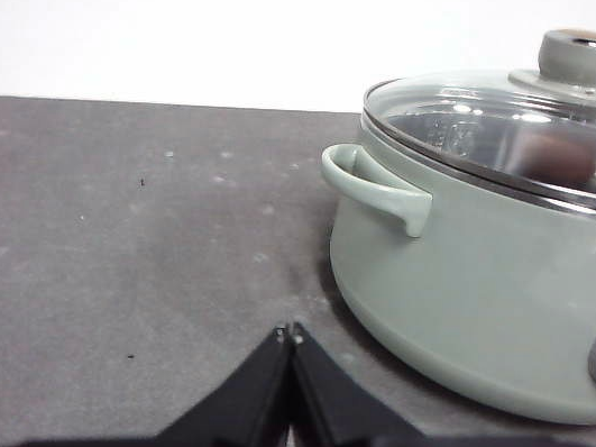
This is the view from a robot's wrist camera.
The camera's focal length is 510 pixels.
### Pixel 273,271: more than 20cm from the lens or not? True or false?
True

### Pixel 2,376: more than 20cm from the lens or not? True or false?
True

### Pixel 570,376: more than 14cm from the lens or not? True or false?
True

